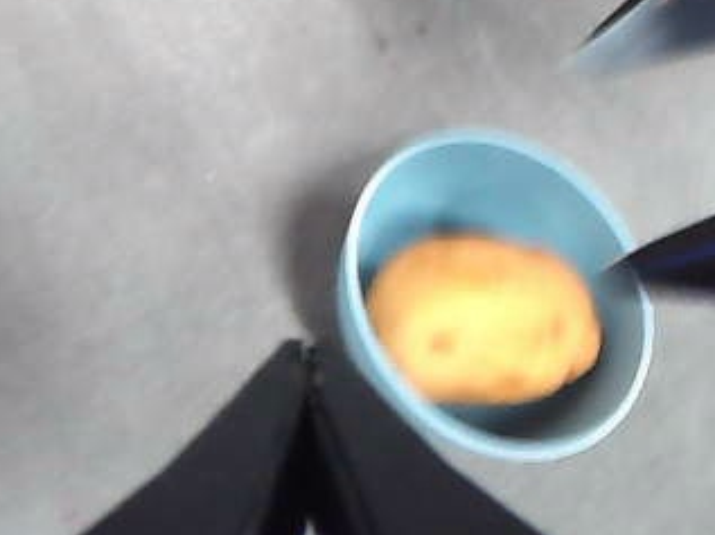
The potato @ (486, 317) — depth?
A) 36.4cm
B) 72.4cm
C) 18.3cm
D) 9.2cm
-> A)
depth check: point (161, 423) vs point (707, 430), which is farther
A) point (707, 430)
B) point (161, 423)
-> A)
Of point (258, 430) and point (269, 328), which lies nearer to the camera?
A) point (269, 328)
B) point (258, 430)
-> B)
